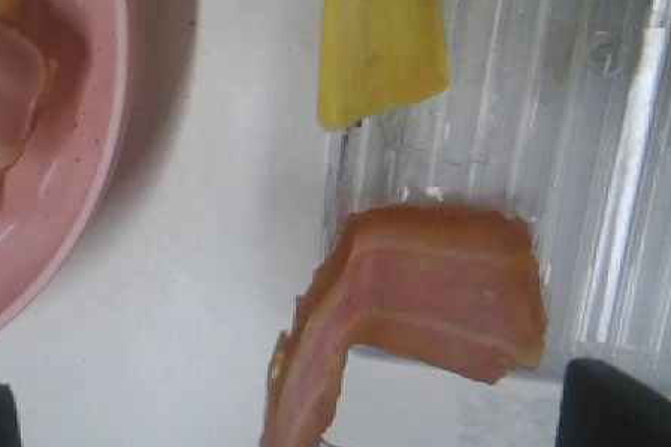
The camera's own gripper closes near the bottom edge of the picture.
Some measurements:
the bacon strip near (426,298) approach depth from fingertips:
9 cm
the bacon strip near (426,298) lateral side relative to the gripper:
right
